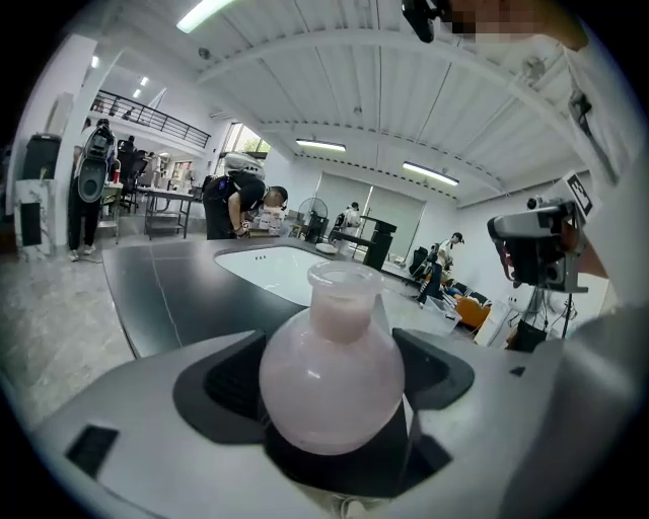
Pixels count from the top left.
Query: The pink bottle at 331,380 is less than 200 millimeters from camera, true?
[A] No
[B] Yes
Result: [B]
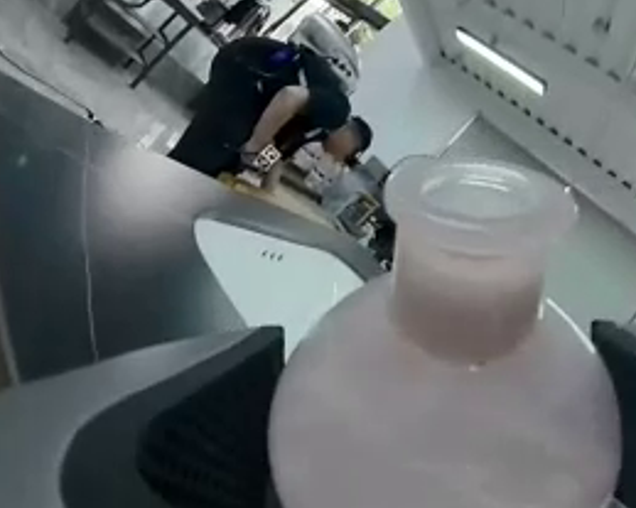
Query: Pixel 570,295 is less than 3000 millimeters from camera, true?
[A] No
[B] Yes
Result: [A]
